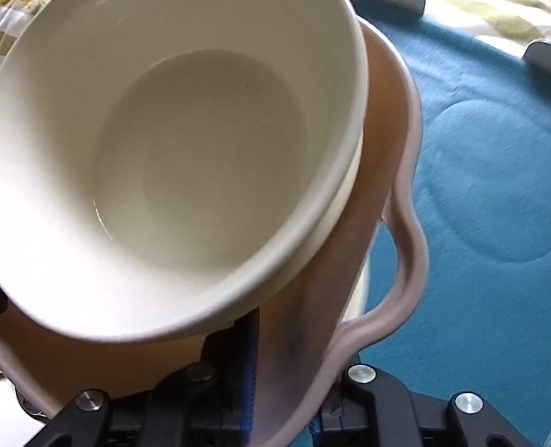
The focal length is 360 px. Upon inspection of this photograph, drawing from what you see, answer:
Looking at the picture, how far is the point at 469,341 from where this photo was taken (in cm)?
18.3

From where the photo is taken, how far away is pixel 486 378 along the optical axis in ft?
0.569

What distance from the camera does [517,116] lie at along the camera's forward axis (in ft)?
0.732

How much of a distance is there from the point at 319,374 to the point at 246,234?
0.045 metres

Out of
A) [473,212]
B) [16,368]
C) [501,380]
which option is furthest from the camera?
[473,212]

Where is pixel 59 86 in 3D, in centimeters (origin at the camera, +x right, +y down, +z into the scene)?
(-7.5, -4.7, 9.9)

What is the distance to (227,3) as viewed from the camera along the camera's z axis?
0.297 ft

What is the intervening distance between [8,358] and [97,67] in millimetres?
101

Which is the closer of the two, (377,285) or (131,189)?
(131,189)

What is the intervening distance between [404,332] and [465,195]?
99 mm

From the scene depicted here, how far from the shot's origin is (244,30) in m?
0.096

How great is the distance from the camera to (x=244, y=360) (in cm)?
8.0

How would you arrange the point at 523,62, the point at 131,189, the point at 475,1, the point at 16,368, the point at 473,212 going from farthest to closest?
the point at 475,1 → the point at 523,62 → the point at 473,212 → the point at 131,189 → the point at 16,368

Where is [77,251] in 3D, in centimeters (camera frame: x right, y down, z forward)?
(-6.1, 0.9, 9.7)

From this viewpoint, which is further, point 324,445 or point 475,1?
point 475,1

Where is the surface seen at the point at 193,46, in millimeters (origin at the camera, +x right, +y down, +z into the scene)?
(-28, -60, 108)

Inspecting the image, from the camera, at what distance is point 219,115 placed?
0.107 m

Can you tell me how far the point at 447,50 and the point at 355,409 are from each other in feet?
0.952

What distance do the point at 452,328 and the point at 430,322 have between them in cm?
1.5

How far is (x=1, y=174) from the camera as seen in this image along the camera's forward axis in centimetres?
8.5

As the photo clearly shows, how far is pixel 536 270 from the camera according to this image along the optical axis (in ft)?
0.618

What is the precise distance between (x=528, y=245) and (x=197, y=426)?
0.229 m
